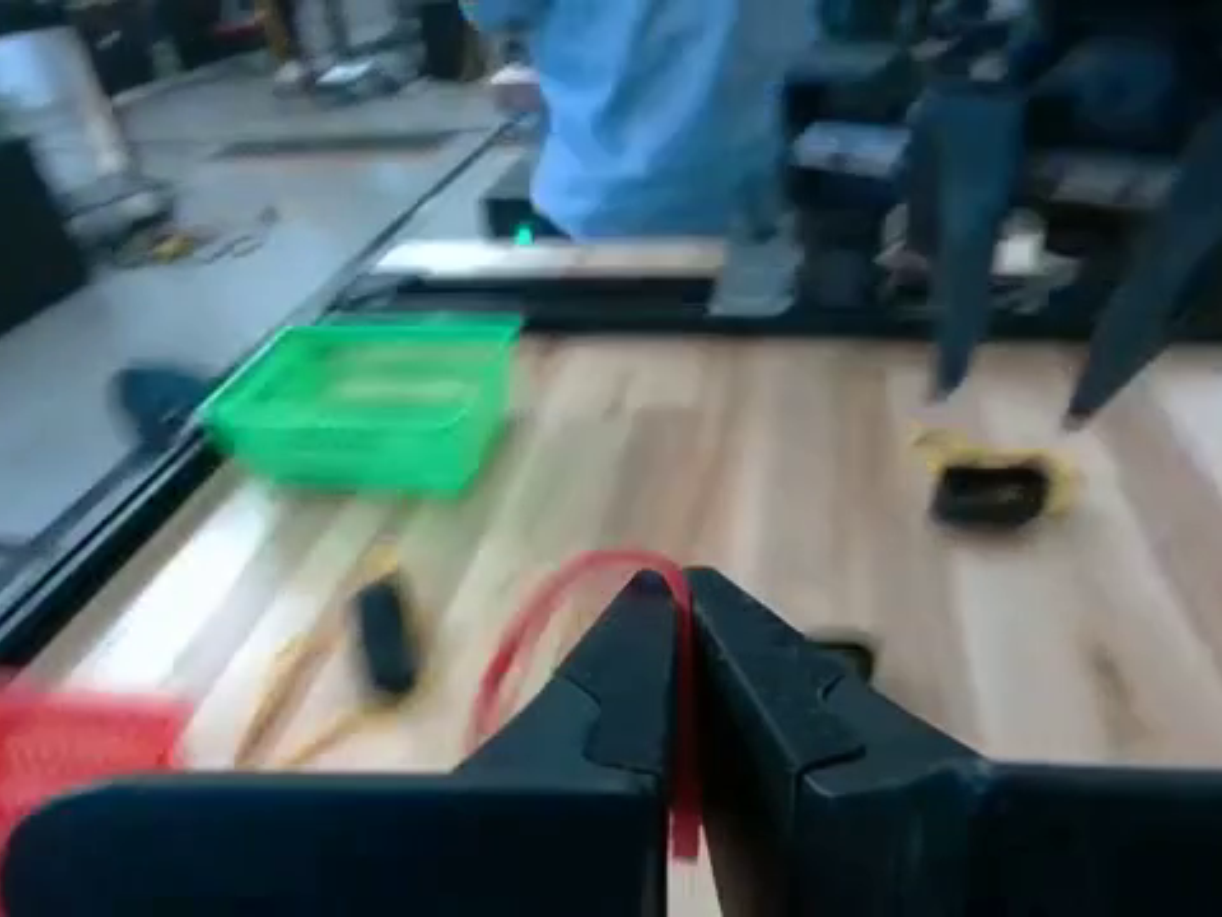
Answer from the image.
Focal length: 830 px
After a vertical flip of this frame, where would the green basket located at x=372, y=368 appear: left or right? left
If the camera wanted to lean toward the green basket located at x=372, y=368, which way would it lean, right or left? left
